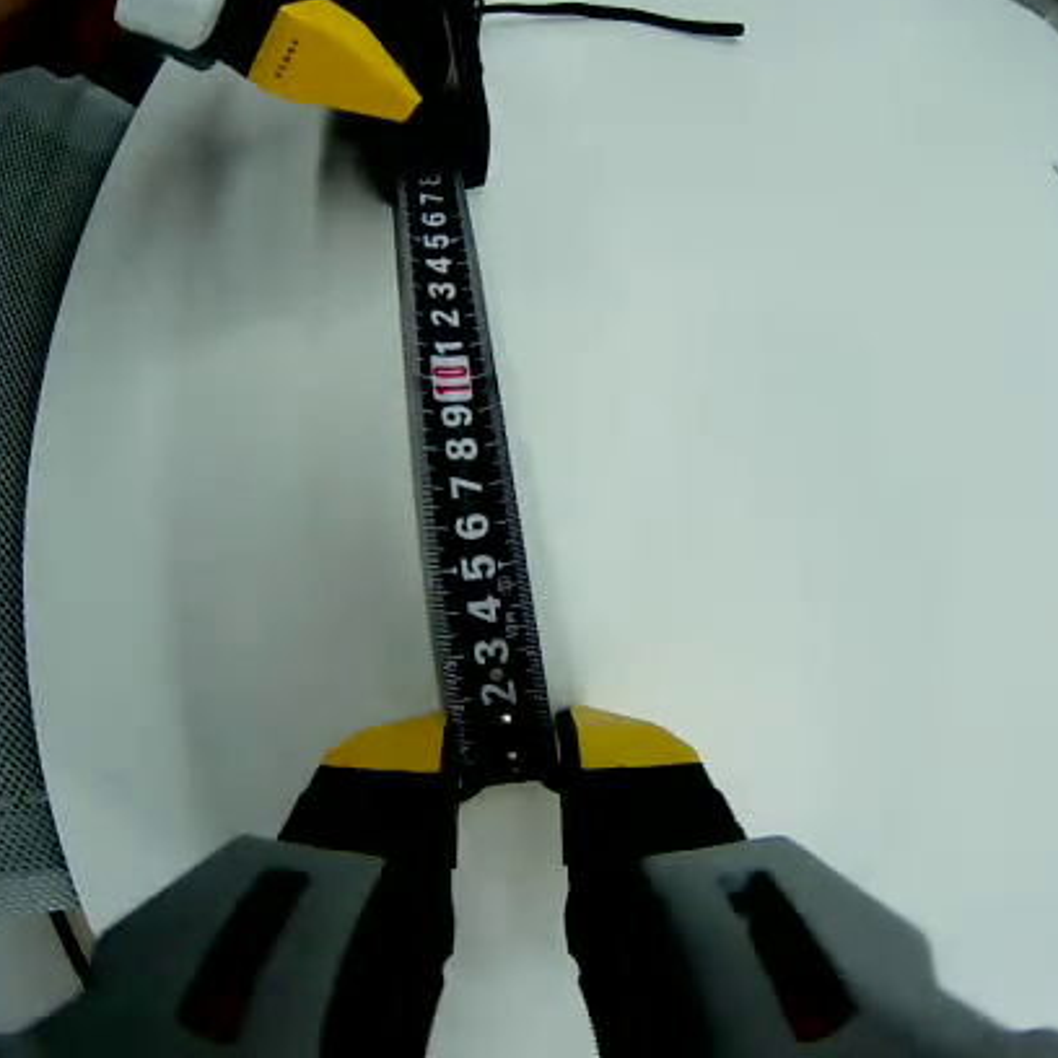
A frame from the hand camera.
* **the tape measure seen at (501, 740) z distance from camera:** 10.6 cm
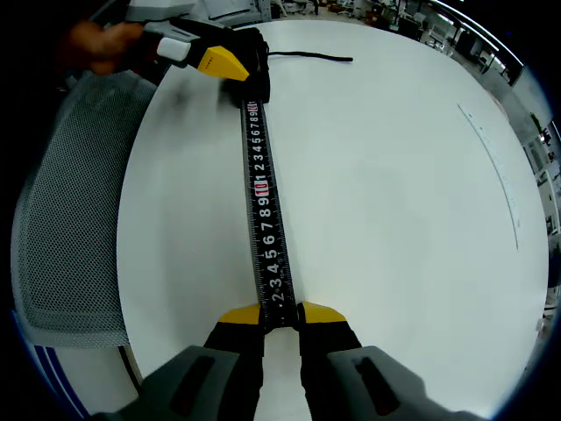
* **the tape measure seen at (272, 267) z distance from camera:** 11.7 cm
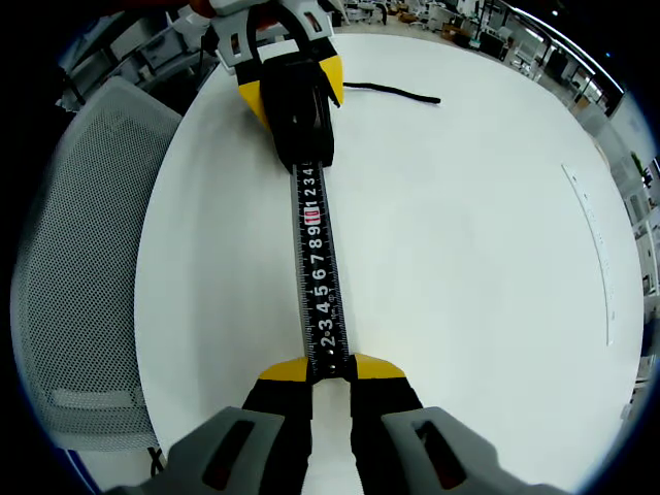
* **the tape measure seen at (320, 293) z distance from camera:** 12.2 cm
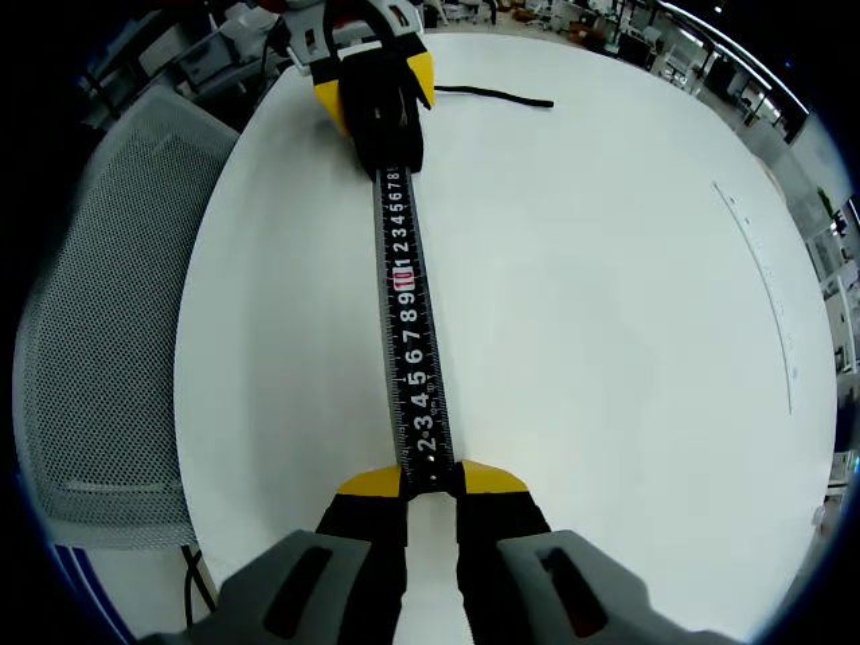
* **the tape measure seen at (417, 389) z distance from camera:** 12.1 cm
